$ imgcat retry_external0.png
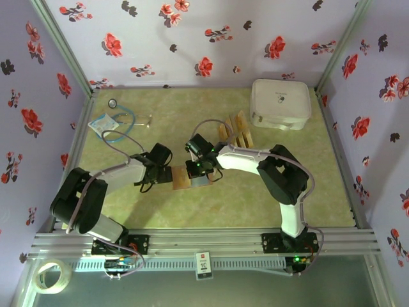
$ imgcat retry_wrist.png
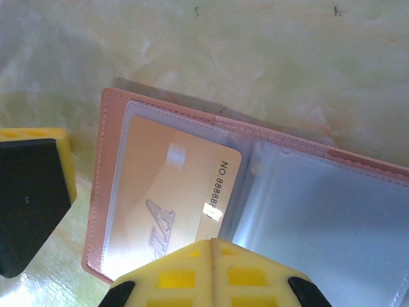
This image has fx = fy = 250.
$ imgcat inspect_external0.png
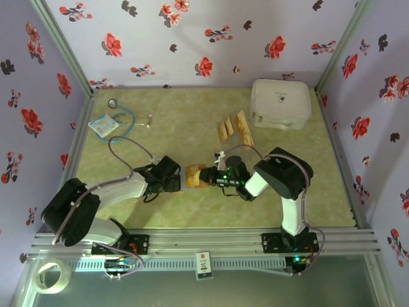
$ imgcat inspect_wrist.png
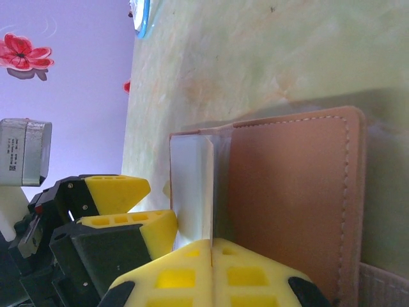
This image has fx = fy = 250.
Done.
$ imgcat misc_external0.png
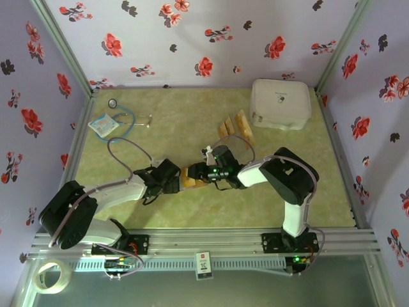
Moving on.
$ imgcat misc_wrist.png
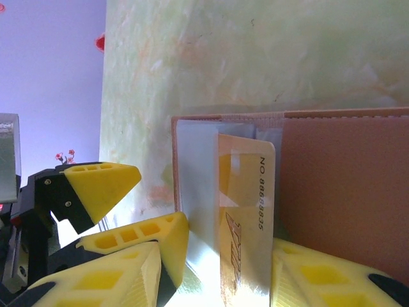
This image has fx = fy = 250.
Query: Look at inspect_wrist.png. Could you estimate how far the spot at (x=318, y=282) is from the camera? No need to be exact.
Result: 3 in.
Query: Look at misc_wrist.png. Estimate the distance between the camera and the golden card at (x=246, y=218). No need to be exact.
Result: 4 in.
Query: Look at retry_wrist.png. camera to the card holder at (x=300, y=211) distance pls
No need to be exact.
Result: 4 in.
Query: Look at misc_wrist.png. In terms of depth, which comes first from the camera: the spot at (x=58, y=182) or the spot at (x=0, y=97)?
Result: The spot at (x=58, y=182).
